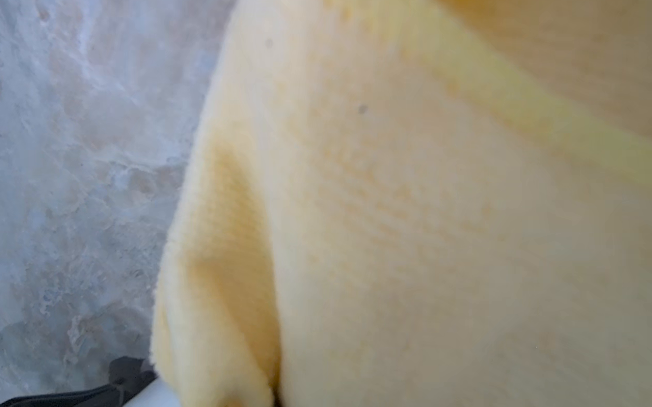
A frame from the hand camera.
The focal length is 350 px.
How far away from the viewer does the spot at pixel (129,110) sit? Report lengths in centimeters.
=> 10.3cm
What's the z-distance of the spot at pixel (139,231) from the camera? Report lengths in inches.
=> 4.6in
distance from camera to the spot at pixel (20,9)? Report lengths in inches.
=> 4.1in
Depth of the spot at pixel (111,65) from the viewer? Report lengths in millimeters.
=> 100mm
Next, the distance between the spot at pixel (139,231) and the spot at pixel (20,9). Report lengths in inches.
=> 3.3in
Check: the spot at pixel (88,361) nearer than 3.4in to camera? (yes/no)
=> no
